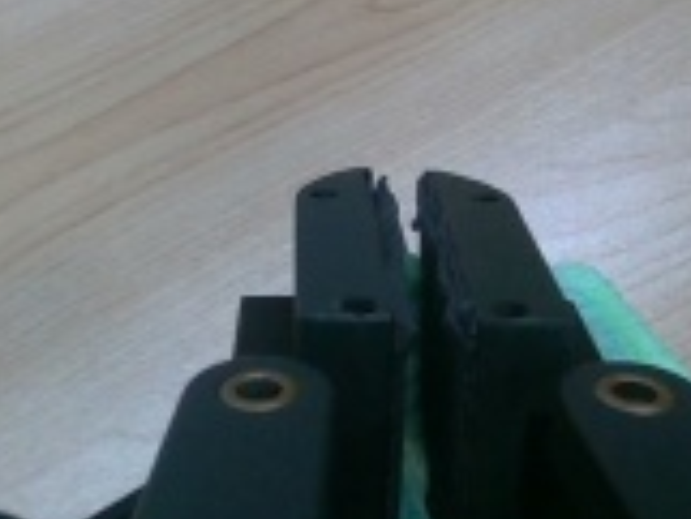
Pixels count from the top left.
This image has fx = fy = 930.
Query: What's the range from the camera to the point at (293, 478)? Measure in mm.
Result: That's 68 millimetres.
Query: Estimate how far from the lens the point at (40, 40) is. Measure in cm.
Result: Roughly 18.8 centimetres from the viewpoint.
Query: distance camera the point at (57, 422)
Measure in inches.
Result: The camera is 6.2 inches from the point at (57, 422).
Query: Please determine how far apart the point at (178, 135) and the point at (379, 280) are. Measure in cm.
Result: ~9.9 centimetres
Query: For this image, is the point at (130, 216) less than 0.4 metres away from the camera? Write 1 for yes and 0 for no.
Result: 1
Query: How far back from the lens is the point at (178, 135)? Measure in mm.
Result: 181 millimetres from the camera.
